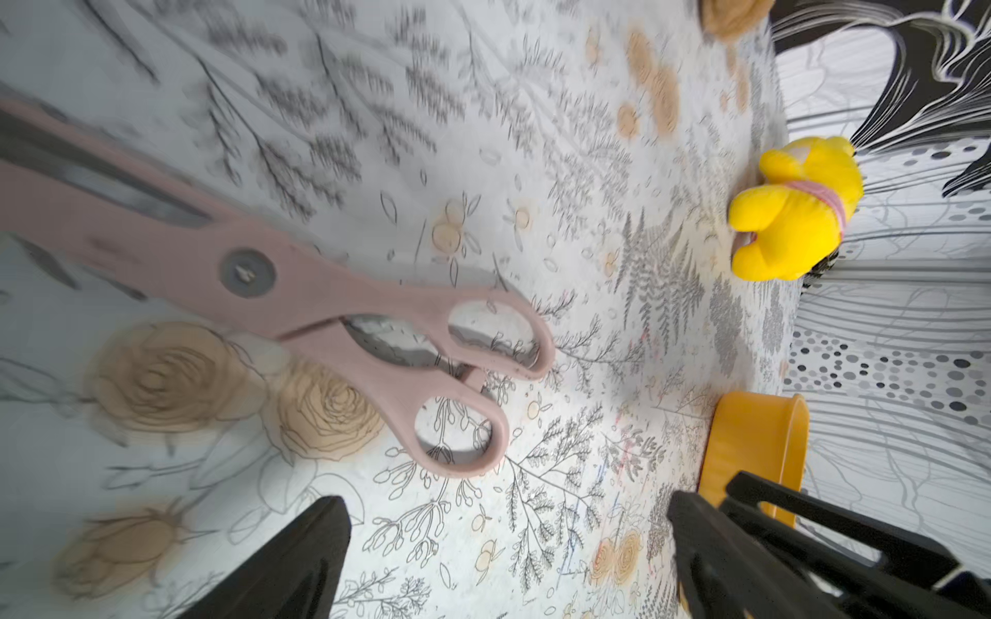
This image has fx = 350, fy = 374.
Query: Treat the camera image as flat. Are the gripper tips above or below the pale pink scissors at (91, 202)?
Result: below
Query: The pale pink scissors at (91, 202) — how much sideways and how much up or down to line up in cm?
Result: left by 8.7 cm / up by 7.4 cm
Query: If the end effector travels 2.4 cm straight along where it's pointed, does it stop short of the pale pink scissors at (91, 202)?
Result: nope
